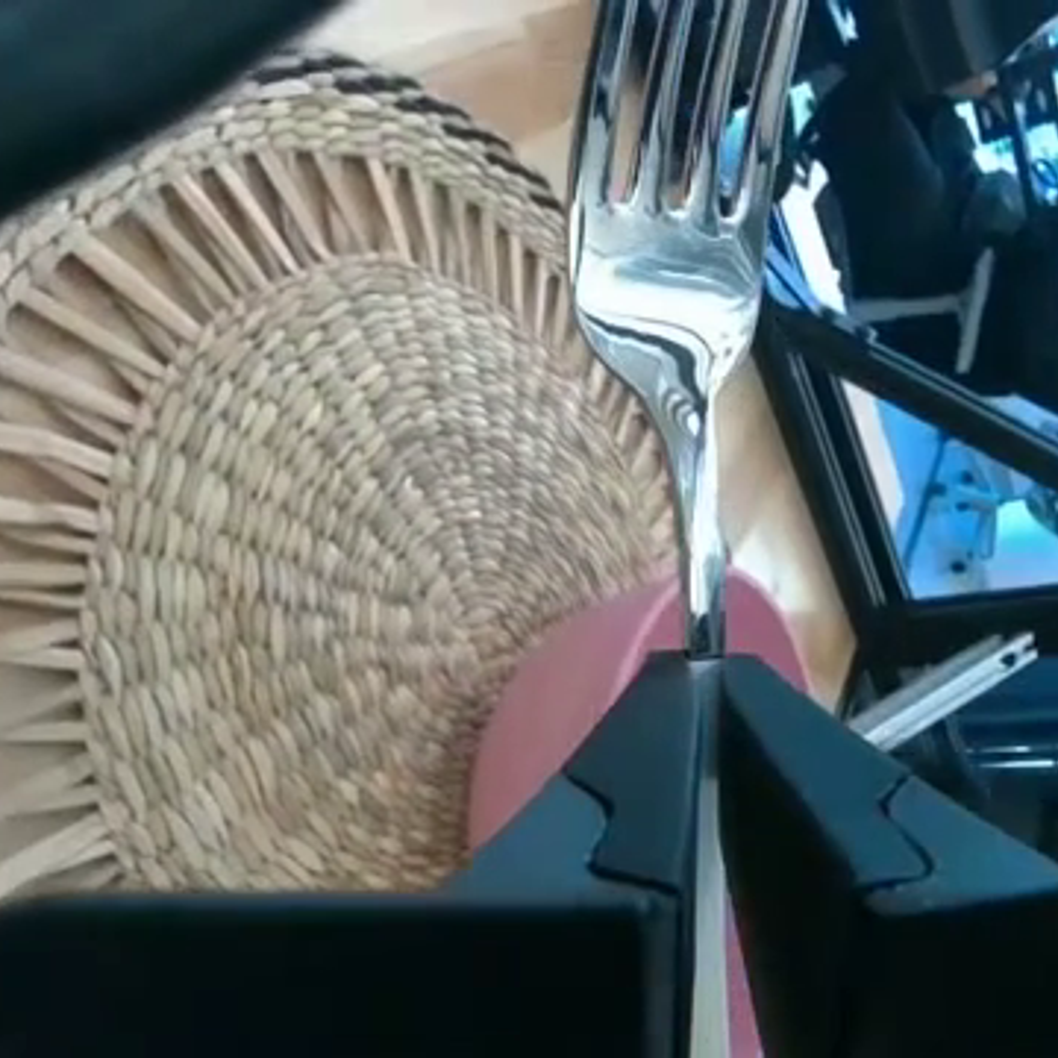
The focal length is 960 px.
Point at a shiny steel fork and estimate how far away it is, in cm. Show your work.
Position in the image: (680, 248)
Edges: (575, 302), (753, 325)
Apparent size = sqrt((753 - 575)^2 + (325 - 302)^2) = 179 px
Physical size ≈ 2.3 cm
Depth = focal length * physical size / apparent size = 960 * 2.3 / 179 = 12.3 cm
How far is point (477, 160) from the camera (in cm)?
35.0
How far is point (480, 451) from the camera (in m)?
0.333
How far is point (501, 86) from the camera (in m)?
0.377
